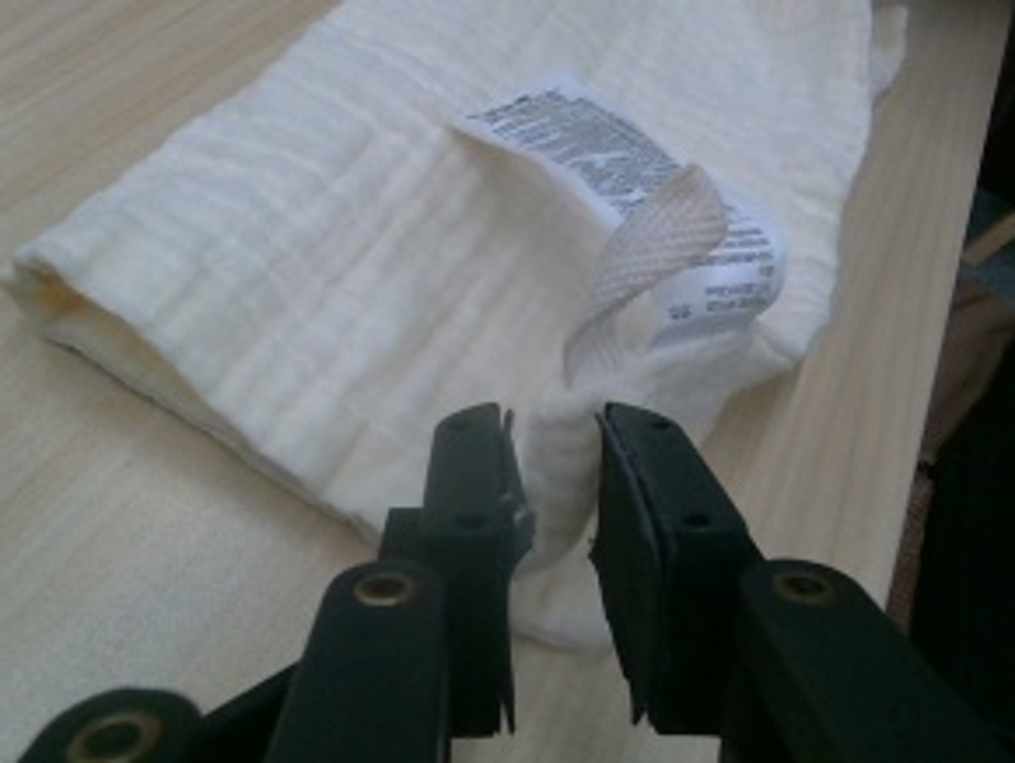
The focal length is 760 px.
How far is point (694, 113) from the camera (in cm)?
21.9
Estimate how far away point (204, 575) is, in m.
0.125
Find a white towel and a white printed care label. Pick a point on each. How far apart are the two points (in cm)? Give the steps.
White towel: pixel (316, 278), depth ≈ 15.4 cm
White printed care label: pixel (547, 124), depth ≈ 18.8 cm
Difference across the image ≈ 6.7 cm
Depth difference = 18.8 − 15.4 = 3.4 cm
Distance = √(difference across the image² + depth difference²) = √(6.7² + 3.4²) = 7.5 cm
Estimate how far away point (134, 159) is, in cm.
16.2
